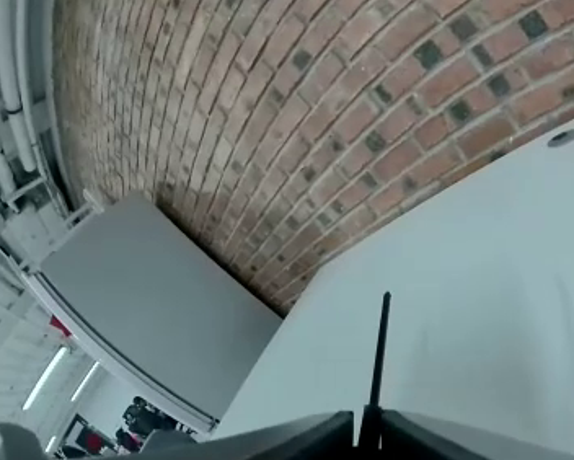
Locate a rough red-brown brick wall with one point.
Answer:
(494, 12)

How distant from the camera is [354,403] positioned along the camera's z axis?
21.2 centimetres

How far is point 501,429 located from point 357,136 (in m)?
0.567

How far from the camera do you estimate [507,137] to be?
345mm

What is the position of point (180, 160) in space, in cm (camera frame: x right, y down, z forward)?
(-39.2, -25.7, 93.7)

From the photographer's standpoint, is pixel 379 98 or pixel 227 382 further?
pixel 227 382

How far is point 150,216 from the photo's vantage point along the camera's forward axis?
105.8 centimetres

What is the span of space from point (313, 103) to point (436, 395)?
591 mm

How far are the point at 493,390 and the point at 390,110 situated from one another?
0.514 meters

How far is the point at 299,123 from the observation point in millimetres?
603

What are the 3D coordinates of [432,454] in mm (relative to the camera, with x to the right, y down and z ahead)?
(41, 69, 46)

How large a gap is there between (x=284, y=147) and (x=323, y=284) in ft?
1.237

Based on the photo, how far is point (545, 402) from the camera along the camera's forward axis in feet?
0.216

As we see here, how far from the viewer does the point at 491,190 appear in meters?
0.307

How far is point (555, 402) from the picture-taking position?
6.1 centimetres

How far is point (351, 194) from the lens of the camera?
0.625 metres

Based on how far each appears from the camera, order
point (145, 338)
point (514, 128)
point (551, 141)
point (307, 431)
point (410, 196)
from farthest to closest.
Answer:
point (145, 338) → point (410, 196) → point (514, 128) → point (551, 141) → point (307, 431)

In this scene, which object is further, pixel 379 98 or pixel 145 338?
pixel 145 338
